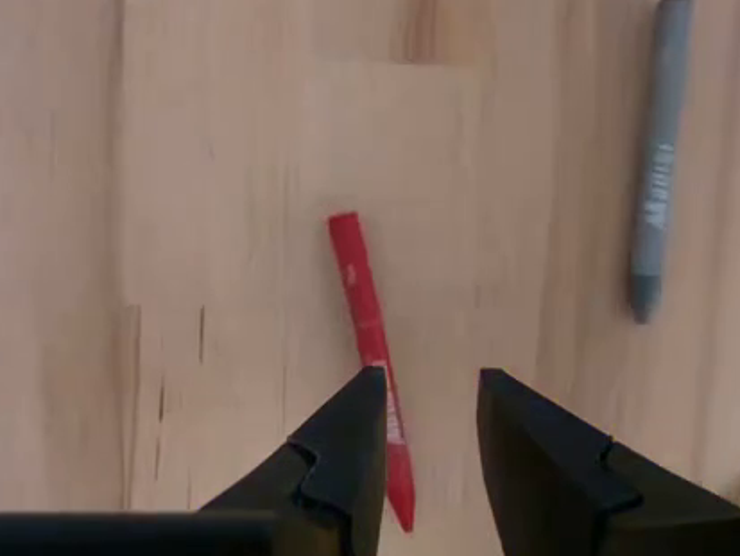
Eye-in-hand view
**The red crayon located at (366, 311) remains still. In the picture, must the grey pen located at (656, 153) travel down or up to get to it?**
Down.

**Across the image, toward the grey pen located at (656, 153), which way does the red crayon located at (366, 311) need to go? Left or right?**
Right.

